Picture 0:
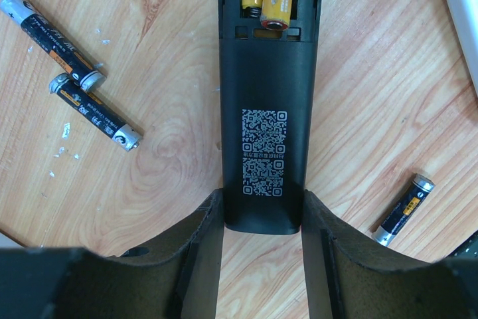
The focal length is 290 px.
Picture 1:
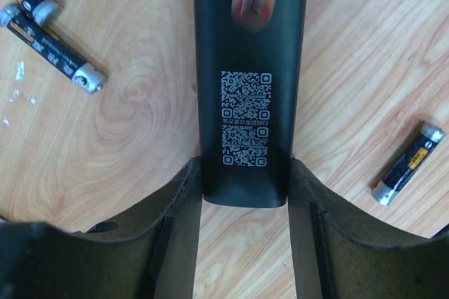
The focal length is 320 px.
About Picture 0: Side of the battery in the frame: left.
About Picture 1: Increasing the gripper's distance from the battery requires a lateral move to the left.
